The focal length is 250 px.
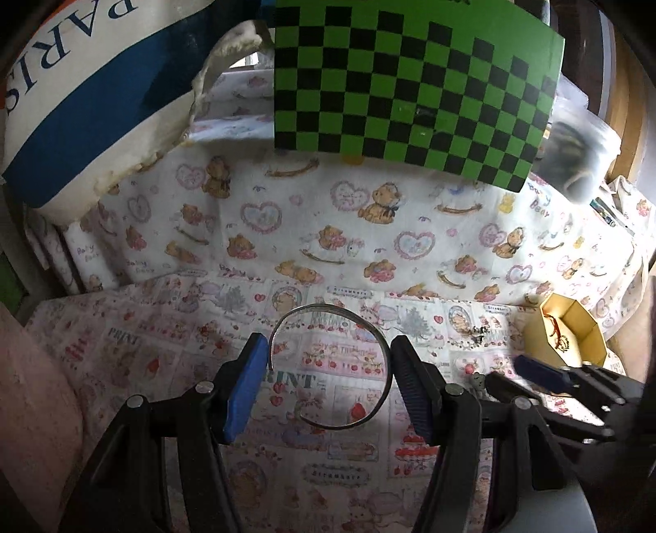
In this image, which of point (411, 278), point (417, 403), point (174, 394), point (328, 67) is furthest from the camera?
point (411, 278)

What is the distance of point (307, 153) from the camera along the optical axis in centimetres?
16.1

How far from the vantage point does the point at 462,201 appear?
17.1 cm

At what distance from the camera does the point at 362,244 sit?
0.699 ft

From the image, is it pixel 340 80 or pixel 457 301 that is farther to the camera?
pixel 457 301

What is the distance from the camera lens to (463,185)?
0.161 meters

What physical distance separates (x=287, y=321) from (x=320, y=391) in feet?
0.230

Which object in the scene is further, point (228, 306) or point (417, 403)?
point (228, 306)

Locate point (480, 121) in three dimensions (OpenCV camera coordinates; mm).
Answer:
(91, -90, 108)

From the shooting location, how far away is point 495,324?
22.5 centimetres

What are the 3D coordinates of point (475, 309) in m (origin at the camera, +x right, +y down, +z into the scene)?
(0.164, 0.039, 0.239)

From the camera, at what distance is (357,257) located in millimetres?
223

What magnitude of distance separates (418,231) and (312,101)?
13.2 centimetres

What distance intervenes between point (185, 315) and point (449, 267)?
0.851 ft

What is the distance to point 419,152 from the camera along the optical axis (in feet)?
0.433

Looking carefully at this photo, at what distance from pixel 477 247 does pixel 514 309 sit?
4.72 inches

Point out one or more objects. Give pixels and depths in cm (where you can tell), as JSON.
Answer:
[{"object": "printed cloth", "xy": [163, 349], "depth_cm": 18.6}, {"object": "silver open bangle", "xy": [328, 364]}]

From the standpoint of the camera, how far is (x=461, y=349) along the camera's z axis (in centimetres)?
20.6
